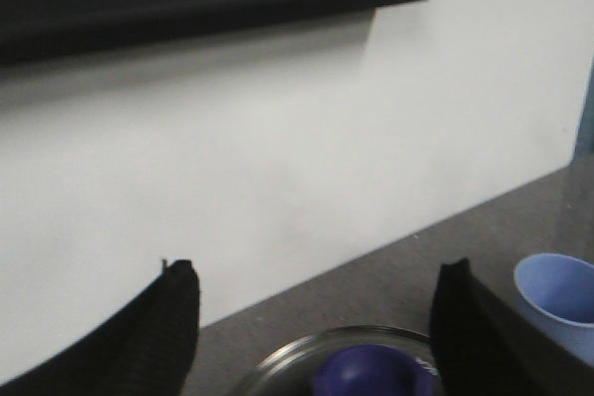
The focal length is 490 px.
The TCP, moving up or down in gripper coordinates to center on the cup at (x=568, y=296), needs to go 19.1 centimetres down.
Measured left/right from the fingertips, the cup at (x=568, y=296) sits 21.9 centimetres right.
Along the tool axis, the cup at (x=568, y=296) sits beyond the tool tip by 25.8 centimetres.
